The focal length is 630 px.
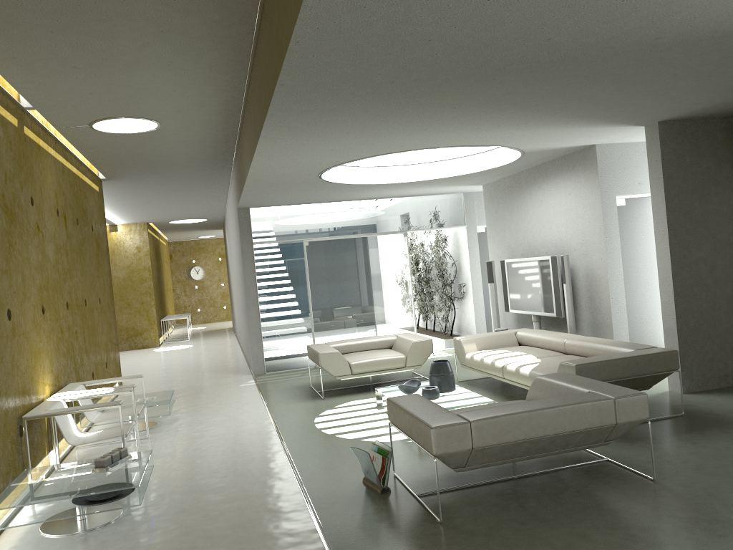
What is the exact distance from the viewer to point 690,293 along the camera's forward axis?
631 centimetres

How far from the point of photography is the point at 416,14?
9.76ft

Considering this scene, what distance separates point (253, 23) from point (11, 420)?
338cm

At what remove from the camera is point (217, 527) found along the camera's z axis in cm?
401

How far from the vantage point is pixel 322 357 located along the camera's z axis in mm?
7728

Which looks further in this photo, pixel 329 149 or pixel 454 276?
pixel 454 276

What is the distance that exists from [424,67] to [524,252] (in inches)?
227

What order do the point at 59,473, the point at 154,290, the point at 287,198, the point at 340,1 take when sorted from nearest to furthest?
the point at 340,1 < the point at 59,473 < the point at 287,198 < the point at 154,290

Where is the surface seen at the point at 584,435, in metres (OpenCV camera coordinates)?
(1.38, 1.02, 4.02)

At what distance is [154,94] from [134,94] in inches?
6.6

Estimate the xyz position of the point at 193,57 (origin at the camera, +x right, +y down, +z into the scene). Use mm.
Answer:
(-1345, -1690, 4939)

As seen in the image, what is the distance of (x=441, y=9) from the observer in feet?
9.66

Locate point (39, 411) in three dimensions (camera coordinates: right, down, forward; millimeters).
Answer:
(-2579, 1074, 4999)

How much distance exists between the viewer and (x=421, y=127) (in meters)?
5.48

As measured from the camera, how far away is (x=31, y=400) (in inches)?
205

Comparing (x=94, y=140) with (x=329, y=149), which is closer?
(x=329, y=149)

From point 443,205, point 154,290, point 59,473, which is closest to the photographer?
point 59,473

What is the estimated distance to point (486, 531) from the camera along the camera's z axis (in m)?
3.57

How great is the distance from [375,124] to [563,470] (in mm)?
3000

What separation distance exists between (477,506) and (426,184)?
20.4 feet

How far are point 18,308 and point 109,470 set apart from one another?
164 centimetres

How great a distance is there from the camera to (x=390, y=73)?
3843 millimetres

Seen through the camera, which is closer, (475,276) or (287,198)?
(287,198)
